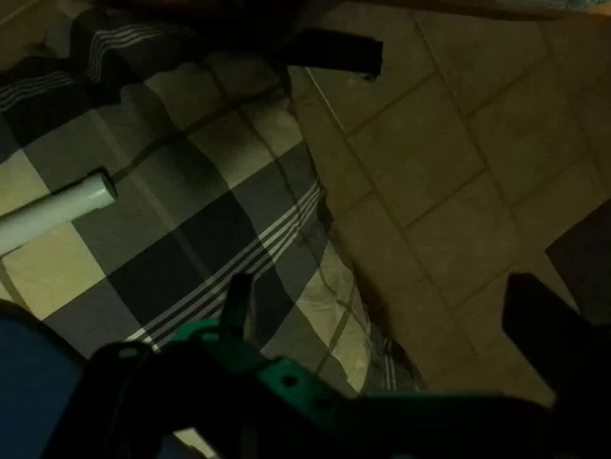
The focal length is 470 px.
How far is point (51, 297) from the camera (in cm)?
44.9
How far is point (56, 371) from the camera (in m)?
0.44
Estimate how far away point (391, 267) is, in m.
1.41
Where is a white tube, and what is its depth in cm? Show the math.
Pixel: (56, 209)
Endpoints: (39, 200), (52, 228)
Size in pixels = √((52 - 39)² + (228 - 200)²) = 31 px
Real size ≈ 3.2 cm
Distance from the camera = focal length · real size / size in pixels = 470 · 3.2 / 31 = 48.5 cm
